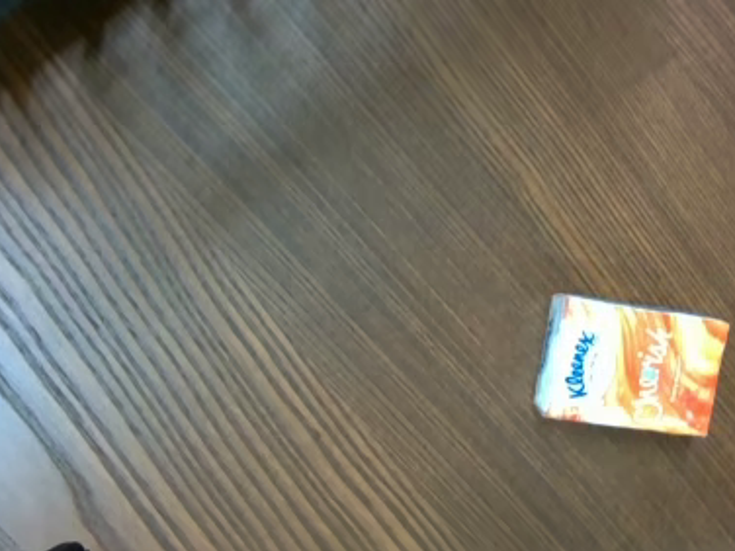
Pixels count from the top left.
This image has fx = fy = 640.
- Planning a pinch grasp on the orange tissue pack at <632, 358>: how wide is it? Use centimetres. No need to be exact. Return JSON.
- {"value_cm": 5}
- What's the overall length of the orange tissue pack at <632, 358>? Use centimetres. No need to be exact. Return JSON.
- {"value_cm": 7}
- Can you tell how far the orange tissue pack at <632, 358> is from the camera? Use centimetres. No need to be exact. Return JSON.
- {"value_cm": 26}
